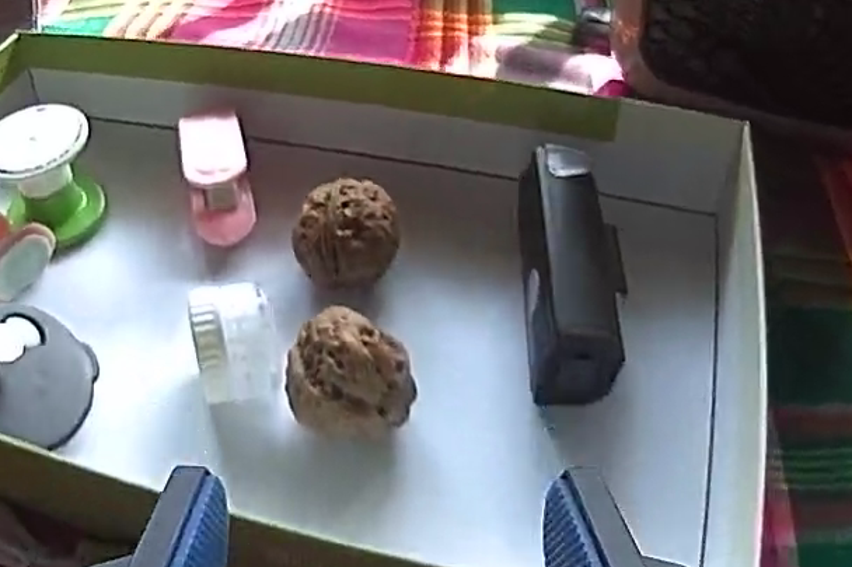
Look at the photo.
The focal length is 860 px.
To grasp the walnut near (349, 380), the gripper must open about 1 in.
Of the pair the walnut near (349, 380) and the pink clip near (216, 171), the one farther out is the pink clip.
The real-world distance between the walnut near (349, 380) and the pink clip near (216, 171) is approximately 3 in.
